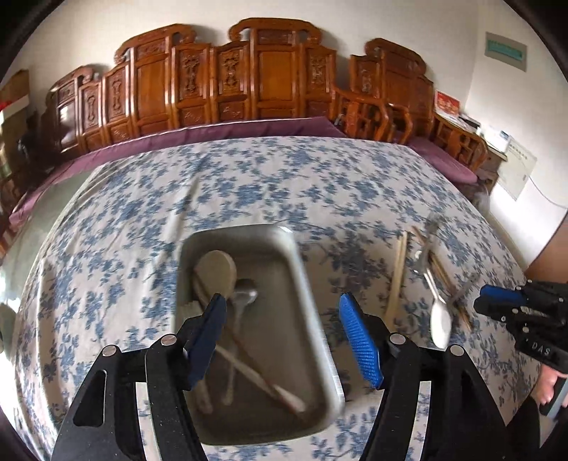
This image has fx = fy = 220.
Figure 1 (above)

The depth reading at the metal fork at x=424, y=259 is 29.0 centimetres.
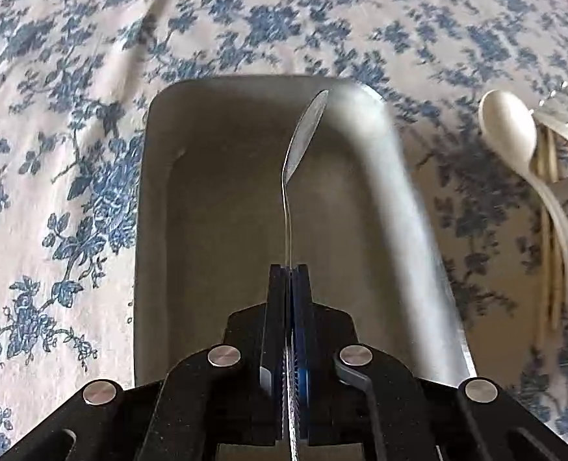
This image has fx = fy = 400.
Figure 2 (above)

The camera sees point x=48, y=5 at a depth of 30.7 centimetres.
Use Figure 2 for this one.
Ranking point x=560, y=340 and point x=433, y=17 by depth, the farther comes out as point x=433, y=17.
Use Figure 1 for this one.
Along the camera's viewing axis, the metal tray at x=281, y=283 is 25.2 centimetres out.
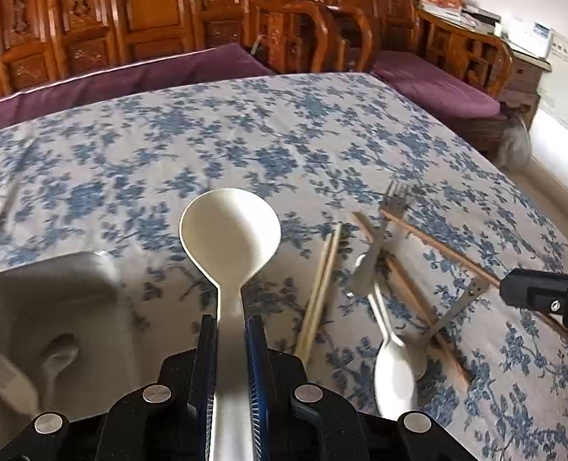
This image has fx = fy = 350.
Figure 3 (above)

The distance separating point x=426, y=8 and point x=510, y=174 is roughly 88.9 centimetres.
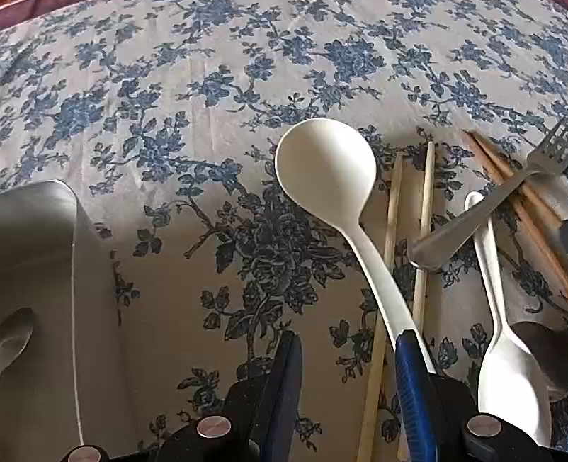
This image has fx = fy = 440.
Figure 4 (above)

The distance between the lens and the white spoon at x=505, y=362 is 16.0 centimetres.
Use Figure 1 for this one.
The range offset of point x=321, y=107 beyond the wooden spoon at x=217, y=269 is 85.1 centimetres.
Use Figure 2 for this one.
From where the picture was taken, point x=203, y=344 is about 18.3 centimetres away.
